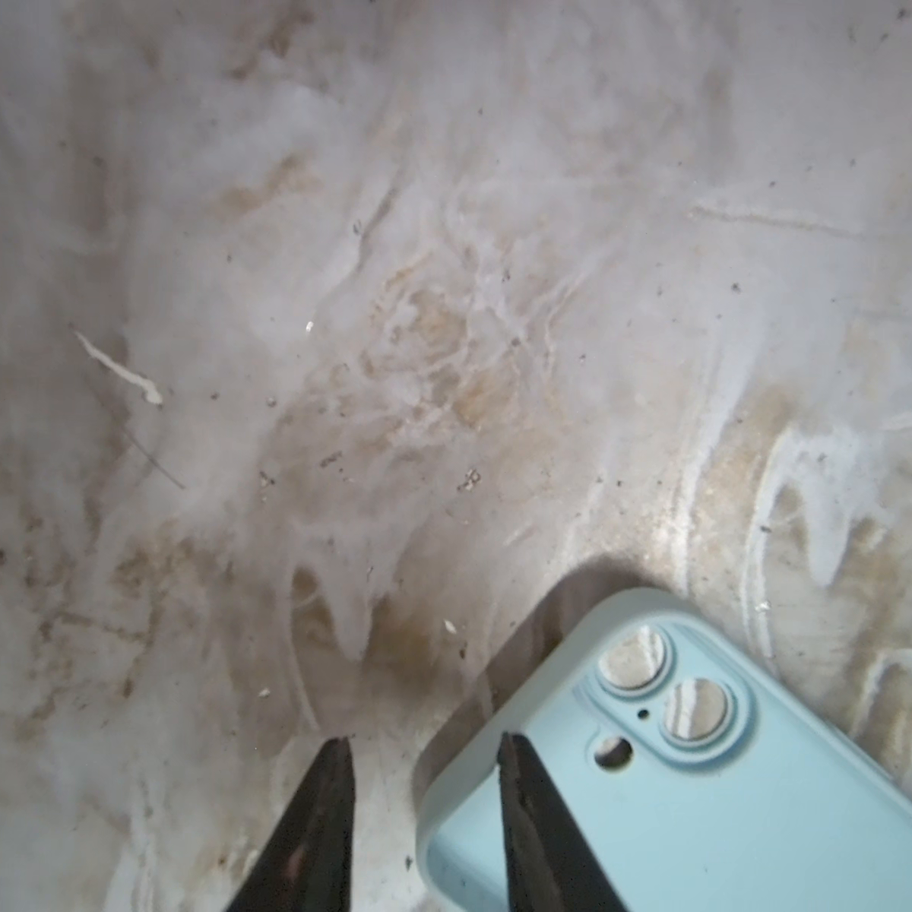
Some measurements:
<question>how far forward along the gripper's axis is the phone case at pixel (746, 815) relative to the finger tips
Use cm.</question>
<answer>0.5</answer>
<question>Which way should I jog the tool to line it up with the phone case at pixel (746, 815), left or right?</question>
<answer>right</answer>
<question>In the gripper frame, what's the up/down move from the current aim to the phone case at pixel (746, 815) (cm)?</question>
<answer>down 2.1</answer>
